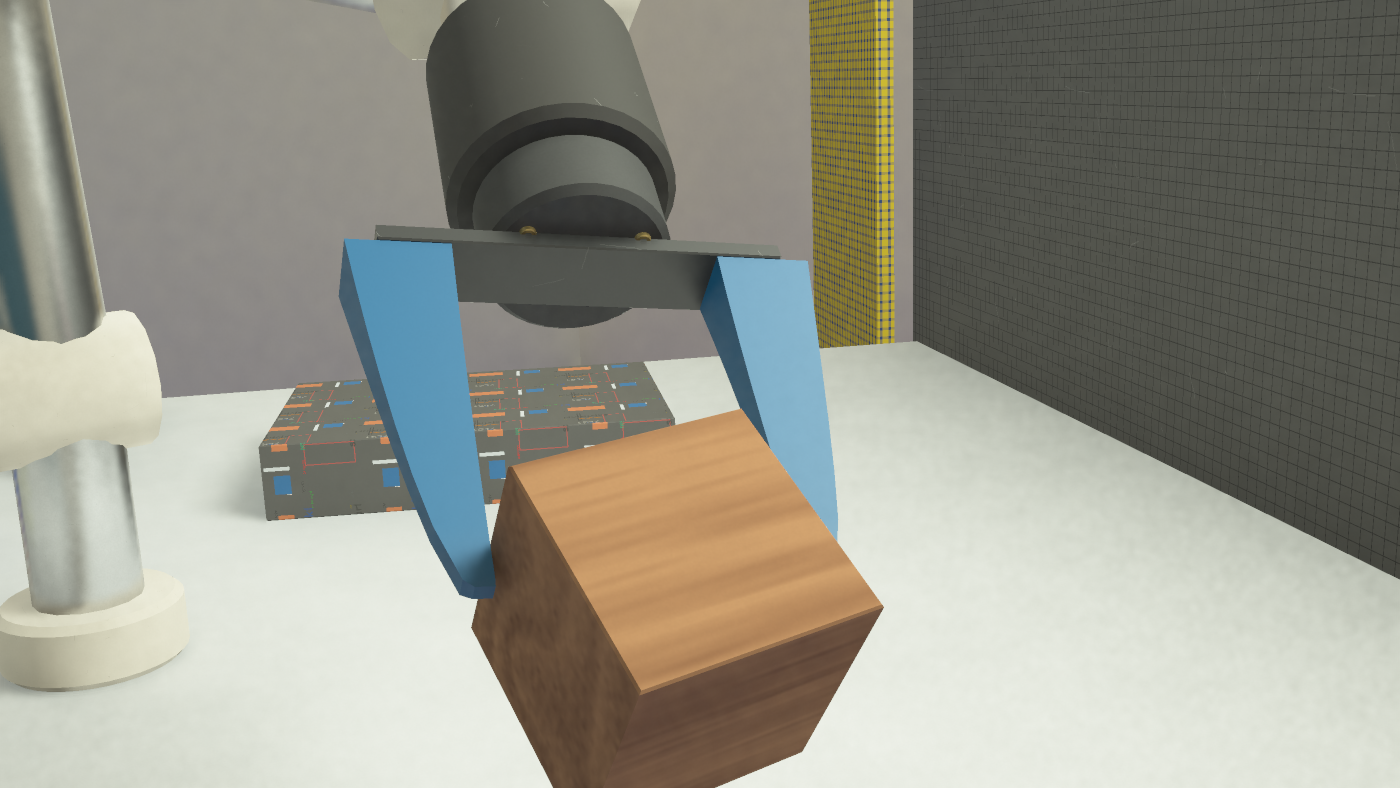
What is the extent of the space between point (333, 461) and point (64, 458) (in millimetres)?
281

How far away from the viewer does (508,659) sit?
33.2 centimetres

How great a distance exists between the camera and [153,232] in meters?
4.586

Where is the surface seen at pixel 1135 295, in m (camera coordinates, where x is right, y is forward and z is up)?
(0.329, 1.059, 0.074)

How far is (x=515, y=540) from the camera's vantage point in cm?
31.3

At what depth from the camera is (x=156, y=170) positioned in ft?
14.974

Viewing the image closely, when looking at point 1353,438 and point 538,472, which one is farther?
point 1353,438

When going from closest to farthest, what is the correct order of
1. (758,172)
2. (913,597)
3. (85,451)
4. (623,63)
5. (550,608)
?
(550,608) < (623,63) < (85,451) < (913,597) < (758,172)

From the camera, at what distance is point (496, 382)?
1.137 m

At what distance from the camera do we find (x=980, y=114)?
4.312 ft

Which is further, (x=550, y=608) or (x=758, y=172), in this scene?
(x=758, y=172)

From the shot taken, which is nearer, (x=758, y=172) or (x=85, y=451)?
(x=85, y=451)

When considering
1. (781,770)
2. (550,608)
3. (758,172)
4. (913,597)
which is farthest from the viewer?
(758,172)

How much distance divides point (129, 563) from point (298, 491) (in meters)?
0.243

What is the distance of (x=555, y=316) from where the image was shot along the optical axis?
424mm

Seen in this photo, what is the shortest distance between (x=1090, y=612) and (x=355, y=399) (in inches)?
23.45

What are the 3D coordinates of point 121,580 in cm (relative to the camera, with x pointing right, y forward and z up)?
(-29.9, 72.5, -9.7)

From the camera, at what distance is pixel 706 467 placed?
0.322 metres

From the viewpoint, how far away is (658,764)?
12.06 inches

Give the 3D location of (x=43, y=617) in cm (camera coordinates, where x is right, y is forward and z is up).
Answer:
(-33.4, 71.2, -11.4)

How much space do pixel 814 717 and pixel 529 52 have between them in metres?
0.215

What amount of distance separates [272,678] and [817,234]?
215.0cm

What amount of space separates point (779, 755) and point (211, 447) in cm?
94.4
